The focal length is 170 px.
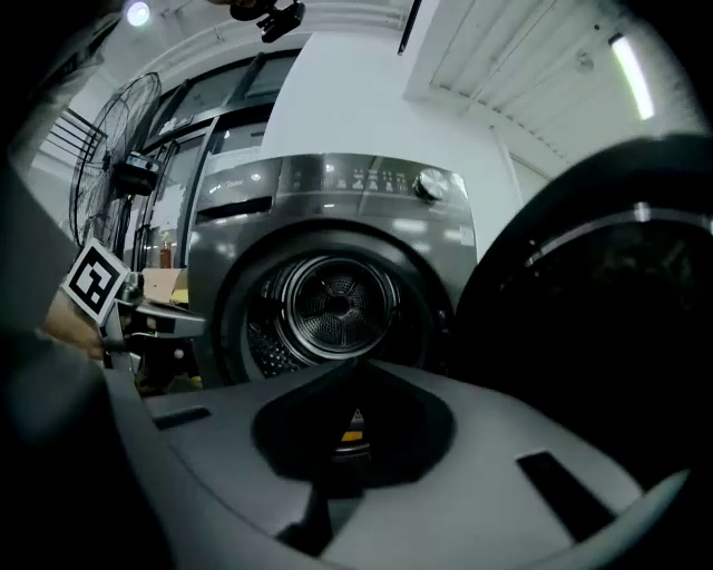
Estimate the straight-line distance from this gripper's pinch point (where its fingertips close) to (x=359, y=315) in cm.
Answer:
66.6

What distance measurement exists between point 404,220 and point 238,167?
1.145 ft

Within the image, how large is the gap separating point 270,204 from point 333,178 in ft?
0.392

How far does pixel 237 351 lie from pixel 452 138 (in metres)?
2.059

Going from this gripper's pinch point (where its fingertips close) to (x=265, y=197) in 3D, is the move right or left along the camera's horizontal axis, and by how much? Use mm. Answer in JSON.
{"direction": "left", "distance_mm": 159}

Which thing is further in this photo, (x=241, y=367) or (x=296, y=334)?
(x=296, y=334)

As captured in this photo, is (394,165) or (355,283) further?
(355,283)

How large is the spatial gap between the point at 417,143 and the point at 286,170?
4.629 feet

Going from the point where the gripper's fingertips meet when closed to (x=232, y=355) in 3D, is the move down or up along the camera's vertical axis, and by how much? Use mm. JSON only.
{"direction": "down", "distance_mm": 97}

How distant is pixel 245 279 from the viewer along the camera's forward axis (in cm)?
26.8

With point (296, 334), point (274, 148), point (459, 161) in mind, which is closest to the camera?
point (296, 334)

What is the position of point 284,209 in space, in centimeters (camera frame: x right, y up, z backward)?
(-12.7, 11.7, -25.8)

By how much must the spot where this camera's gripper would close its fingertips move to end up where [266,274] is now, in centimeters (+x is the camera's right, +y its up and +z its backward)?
(-15.8, 6.2, -16.9)

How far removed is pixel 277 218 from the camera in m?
0.256

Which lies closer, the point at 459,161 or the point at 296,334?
the point at 296,334

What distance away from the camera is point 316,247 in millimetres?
281

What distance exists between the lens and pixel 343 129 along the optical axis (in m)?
1.052

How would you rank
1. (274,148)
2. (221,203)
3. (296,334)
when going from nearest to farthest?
(221,203) → (296,334) → (274,148)

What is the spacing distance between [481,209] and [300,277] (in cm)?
150.5

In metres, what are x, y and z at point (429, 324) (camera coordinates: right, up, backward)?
(0.135, -0.088, -0.307)

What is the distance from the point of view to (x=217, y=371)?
0.843 ft

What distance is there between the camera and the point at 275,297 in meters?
0.693

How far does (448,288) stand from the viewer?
0.289 m

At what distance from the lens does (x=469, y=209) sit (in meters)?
0.306

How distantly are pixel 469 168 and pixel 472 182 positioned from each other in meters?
0.143

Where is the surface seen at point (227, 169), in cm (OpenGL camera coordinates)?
(-27.6, 22.9, -25.9)

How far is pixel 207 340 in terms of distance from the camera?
0.251 metres
